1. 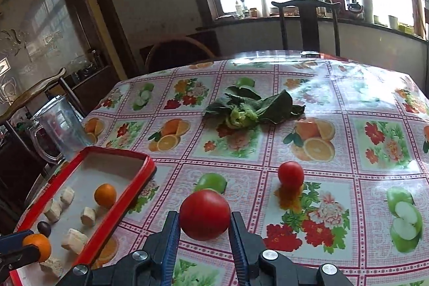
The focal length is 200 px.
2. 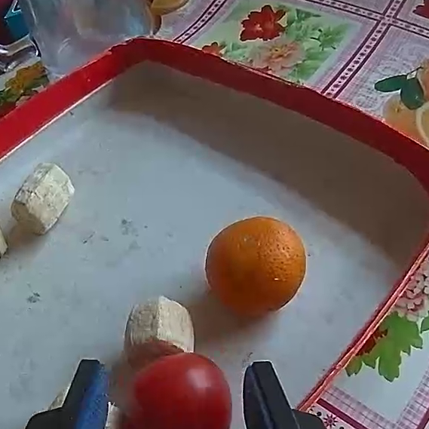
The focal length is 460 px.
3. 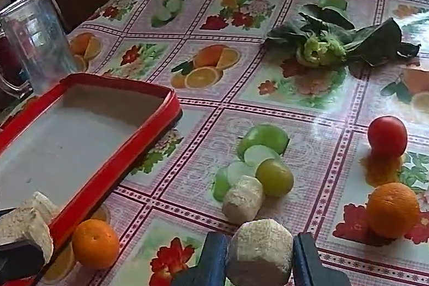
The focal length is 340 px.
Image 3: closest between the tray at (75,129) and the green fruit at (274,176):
The green fruit
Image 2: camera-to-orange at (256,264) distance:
0.15m
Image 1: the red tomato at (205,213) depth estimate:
0.11m
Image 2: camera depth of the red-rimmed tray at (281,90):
0.21m
